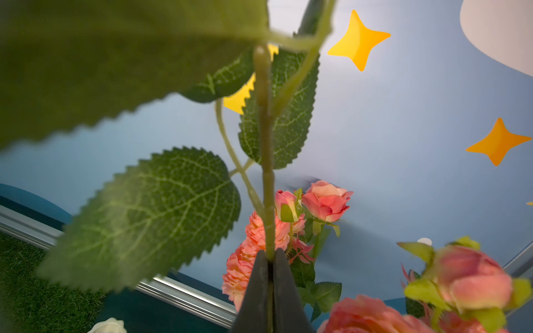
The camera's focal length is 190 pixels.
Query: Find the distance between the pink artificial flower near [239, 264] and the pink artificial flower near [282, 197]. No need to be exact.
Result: 86 mm
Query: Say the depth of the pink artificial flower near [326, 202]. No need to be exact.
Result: 249 mm
